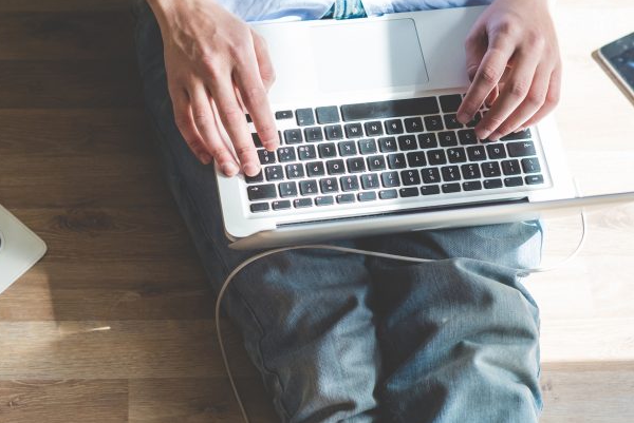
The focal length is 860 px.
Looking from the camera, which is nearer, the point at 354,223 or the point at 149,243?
the point at 354,223

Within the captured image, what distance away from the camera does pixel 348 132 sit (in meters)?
1.05

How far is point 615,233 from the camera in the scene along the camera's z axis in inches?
54.2

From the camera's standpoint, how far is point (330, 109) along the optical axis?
1045 millimetres

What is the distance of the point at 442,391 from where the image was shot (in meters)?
1.05

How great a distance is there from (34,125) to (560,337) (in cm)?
86

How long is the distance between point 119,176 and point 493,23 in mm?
590

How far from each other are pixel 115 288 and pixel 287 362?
1.02 feet

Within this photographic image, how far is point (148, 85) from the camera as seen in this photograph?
3.95 ft

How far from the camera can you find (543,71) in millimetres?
1059

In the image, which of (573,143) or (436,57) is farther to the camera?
(573,143)

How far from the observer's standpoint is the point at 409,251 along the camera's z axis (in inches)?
45.3

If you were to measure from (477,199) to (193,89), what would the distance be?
14.3 inches

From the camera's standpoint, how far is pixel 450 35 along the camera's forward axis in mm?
1111

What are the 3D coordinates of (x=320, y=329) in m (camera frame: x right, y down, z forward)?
(0.00, 0.15, 1.09)

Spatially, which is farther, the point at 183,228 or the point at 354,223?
the point at 183,228

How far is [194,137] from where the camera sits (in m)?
1.00

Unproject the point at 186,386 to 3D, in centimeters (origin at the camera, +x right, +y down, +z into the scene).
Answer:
(-19, 25, 121)

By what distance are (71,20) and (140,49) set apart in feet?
0.73

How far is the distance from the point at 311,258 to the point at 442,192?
19 centimetres

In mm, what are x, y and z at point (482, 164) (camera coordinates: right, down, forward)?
(198, -57, 1064)
